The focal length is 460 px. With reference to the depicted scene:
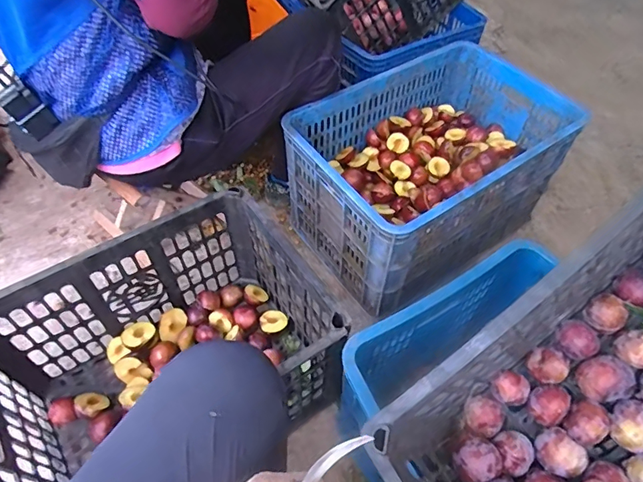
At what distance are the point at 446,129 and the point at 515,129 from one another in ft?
0.52

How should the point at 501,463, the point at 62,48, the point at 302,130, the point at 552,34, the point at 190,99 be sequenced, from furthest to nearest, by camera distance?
the point at 552,34 > the point at 302,130 > the point at 190,99 > the point at 62,48 > the point at 501,463

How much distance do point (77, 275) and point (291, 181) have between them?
1.560 ft

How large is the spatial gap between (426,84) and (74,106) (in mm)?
763

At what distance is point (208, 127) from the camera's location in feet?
2.58

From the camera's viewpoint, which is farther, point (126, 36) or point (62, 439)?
point (62, 439)

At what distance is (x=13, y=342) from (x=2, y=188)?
646 mm

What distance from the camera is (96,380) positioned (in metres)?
0.87

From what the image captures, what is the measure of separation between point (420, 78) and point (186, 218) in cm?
63.7

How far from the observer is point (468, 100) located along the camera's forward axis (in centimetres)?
114.8

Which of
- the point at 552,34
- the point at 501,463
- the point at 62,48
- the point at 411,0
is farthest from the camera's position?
the point at 552,34

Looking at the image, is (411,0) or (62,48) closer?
(62,48)

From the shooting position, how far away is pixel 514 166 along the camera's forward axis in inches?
32.53

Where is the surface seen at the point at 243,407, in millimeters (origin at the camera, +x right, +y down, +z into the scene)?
(-75, 159, 437)

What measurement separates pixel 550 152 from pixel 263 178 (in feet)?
2.28

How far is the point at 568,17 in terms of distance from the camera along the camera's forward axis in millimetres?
1791

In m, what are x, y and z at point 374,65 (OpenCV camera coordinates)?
(0.123, -0.409, 1.068)

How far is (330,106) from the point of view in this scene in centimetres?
95.7

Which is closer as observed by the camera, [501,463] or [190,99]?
[501,463]

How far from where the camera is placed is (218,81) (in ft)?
2.66

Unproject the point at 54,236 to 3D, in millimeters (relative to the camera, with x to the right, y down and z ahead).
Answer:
(-639, -10, 1096)

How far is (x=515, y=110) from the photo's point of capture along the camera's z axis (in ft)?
3.42

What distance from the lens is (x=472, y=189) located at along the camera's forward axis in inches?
30.86
